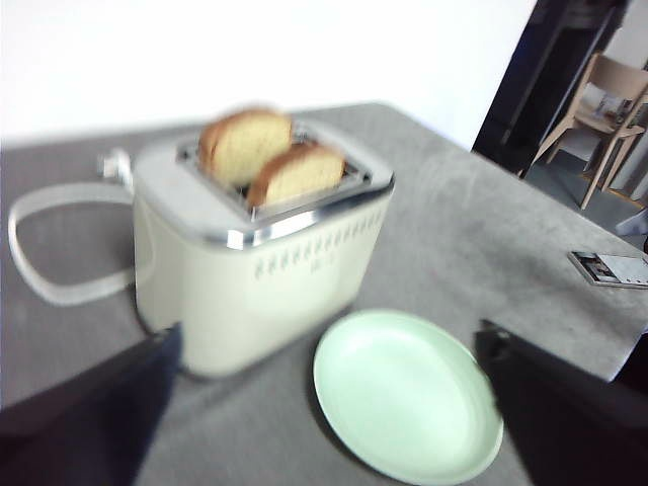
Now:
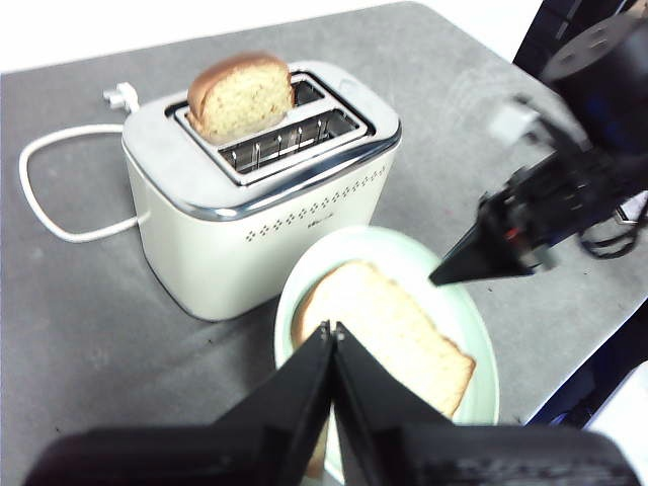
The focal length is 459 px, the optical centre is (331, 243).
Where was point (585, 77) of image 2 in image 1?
moved
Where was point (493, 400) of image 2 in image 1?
hidden
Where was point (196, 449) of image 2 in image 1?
on the gripper
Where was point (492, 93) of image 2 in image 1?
[458, 175]
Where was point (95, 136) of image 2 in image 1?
[86, 206]
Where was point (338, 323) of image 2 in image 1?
moved
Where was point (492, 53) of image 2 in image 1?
[453, 144]
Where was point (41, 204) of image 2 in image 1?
[27, 268]
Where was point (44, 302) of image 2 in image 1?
[26, 363]
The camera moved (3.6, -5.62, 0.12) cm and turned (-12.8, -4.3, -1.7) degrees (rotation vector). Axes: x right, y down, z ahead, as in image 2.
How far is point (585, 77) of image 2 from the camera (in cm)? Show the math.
Match in image 1: it moved, so can't triangulate
Estimated depth ≈ 26.8 cm
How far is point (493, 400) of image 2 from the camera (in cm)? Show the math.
Match in image 1: hidden, so can't triangulate
Estimated depth ≈ 37.0 cm
